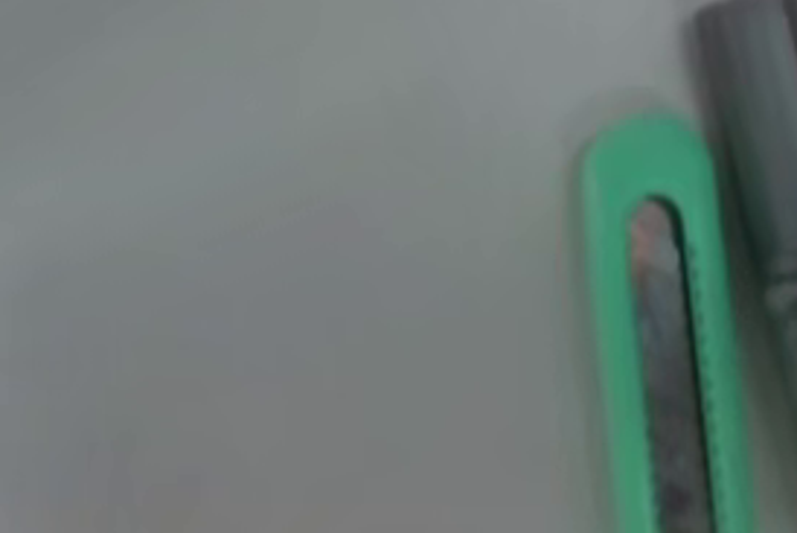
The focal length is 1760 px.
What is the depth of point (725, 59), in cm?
20.3
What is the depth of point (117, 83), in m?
0.216
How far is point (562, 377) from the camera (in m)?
0.209
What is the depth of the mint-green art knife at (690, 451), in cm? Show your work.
Actual span ≈ 1.5 cm
Edge pixels: (610, 460), (746, 445)
Apparent span = √((746 − 610)² + (460 − 445)²) = 137 px
Depth = focal length × actual span ÷ apparent span = 1760 × 1.5 ÷ 137 = 19.3 cm
